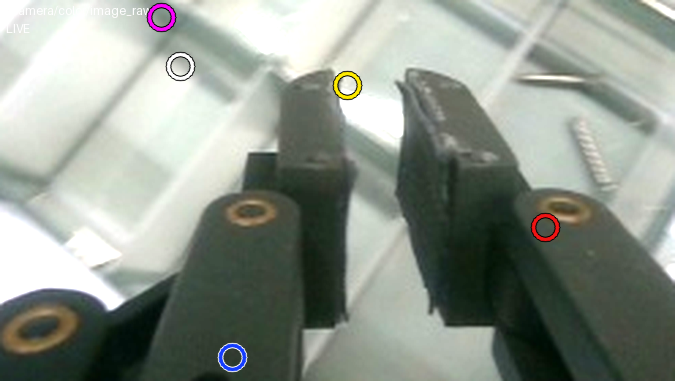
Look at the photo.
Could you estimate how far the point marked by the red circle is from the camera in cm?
6.8 centimetres

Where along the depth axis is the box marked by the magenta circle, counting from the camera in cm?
17.7 centimetres

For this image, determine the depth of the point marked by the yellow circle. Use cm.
18.3 centimetres

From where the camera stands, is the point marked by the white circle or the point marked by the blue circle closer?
the point marked by the blue circle

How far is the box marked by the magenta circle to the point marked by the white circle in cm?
1.7 centimetres

